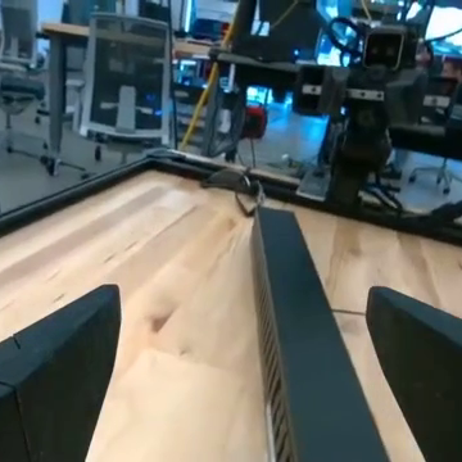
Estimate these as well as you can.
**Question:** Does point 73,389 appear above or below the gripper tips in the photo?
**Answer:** Below.

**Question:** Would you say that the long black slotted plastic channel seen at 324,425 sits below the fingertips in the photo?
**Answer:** Yes.

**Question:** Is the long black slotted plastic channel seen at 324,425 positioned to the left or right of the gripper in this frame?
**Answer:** Right.

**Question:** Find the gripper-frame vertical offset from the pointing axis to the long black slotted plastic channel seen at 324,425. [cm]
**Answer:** Down by 12.2 centimetres.

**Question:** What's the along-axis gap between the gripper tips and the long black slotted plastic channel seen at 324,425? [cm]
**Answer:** 8.3 centimetres.

